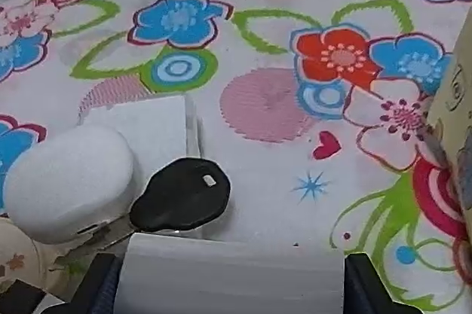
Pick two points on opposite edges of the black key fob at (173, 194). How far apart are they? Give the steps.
Actual size: about 3.4 cm
Opposite edges: (139, 196), (230, 192)
Apparent size = sqrt((230 - 139)^2 + (196 - 192)^2) = 91 px
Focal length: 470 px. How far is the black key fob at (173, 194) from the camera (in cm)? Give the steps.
Depth = focal length * actual size / apparent size = 470 * 3.4 / 91 = 17.6 cm
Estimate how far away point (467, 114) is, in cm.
17.4
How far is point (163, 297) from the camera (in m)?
0.11
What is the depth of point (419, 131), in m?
0.23
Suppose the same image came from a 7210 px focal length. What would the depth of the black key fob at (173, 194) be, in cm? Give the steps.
Depth = focal length * actual size / apparent size = 7210 * 3.4 / 91 = 269.4 cm
